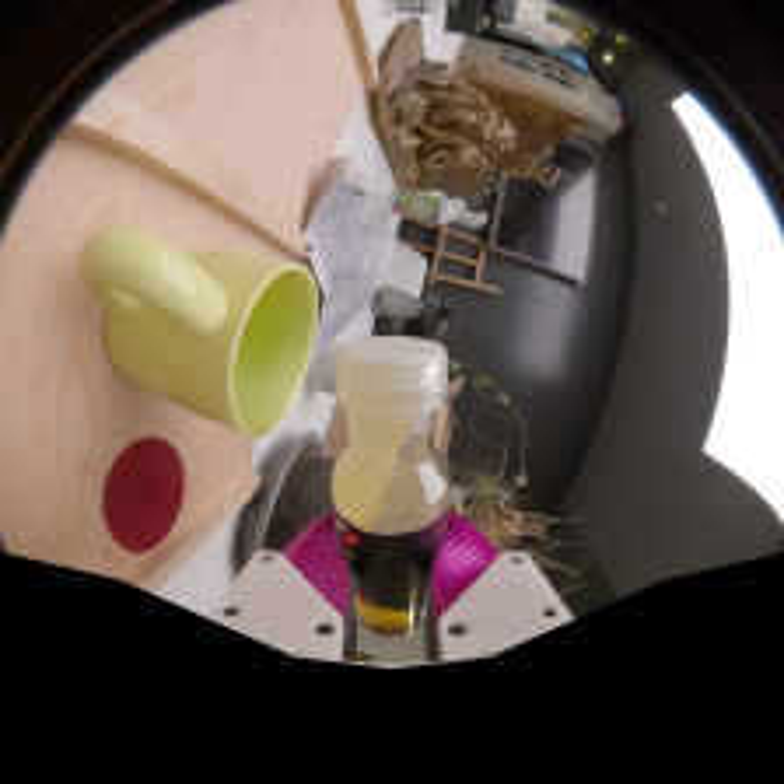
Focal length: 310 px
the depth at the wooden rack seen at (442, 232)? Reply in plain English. The camera is separated from the wooden rack seen at (442, 232) by 83 inches.
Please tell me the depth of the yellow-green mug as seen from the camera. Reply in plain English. The yellow-green mug lies at roughly 3 inches from the camera.
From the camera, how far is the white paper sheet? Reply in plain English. The white paper sheet lies at roughly 17 inches from the camera.
